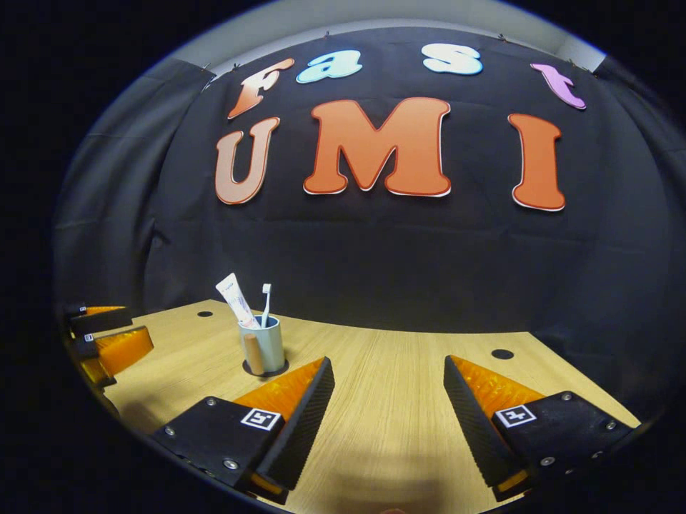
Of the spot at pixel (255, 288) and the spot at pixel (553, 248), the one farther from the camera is the spot at pixel (255, 288).
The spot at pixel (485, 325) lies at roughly 46.0 cm from the camera.
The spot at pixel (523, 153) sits 34.9 cm from the camera.
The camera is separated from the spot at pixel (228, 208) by 56.5 cm.
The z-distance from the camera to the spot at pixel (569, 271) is 35.6 cm.
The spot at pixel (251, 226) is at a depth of 55.0 cm.
